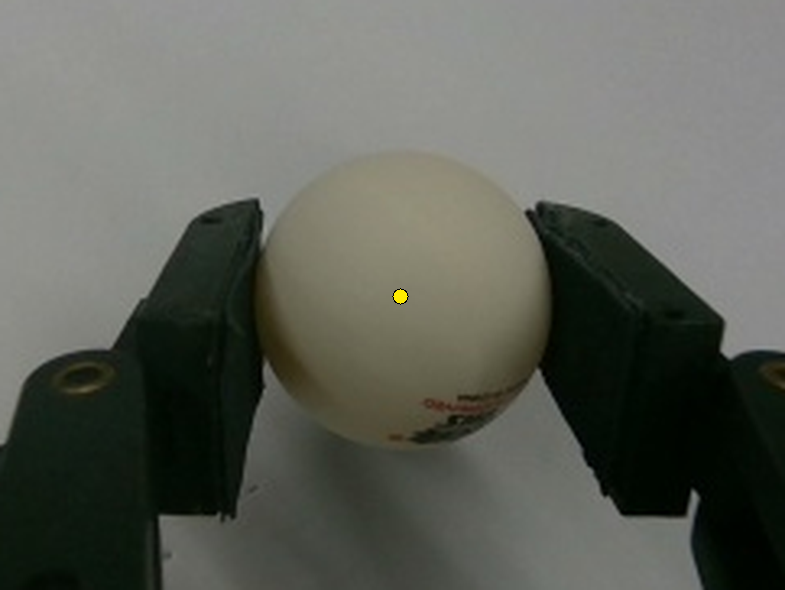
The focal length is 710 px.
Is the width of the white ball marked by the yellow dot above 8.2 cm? No
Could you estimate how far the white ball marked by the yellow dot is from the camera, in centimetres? 7.4
